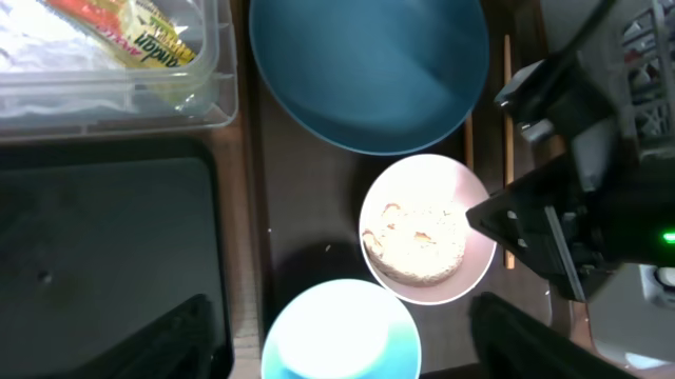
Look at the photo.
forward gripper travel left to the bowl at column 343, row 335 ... 138 mm.
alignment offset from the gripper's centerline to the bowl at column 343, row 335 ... Right: 3 mm / down: 168 mm.
